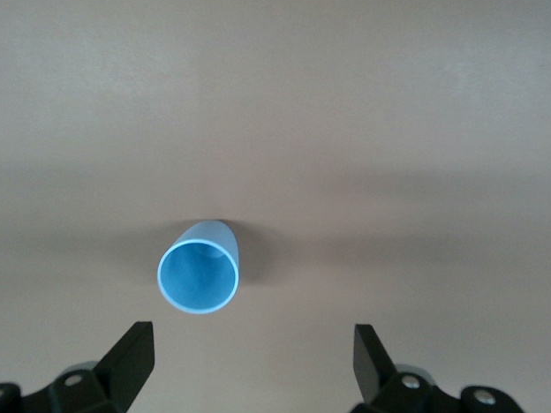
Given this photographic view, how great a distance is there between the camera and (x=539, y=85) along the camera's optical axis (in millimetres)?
381

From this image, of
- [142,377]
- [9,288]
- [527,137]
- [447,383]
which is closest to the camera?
[142,377]

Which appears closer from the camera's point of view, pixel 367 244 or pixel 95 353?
pixel 367 244

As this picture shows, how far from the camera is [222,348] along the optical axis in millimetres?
474

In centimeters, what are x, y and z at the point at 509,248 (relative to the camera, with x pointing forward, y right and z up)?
(43.3, 30.2, -5.4)

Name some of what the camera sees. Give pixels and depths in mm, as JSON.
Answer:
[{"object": "cup", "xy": [198, 274], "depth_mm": 403}]

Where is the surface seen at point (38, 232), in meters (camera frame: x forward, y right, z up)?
(0.429, -0.298, -0.033)

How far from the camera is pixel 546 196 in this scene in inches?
16.33

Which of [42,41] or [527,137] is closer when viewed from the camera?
[42,41]

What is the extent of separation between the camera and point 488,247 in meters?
0.433

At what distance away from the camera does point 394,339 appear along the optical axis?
1.540ft

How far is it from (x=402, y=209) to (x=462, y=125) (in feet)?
0.389

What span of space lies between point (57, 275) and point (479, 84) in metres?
0.566

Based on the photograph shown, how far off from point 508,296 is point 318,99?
0.364 meters

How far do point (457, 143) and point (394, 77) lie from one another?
0.360 ft

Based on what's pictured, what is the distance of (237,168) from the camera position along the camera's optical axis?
16.03 inches

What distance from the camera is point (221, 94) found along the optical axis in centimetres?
38.5

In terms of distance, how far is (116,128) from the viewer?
15.55 inches
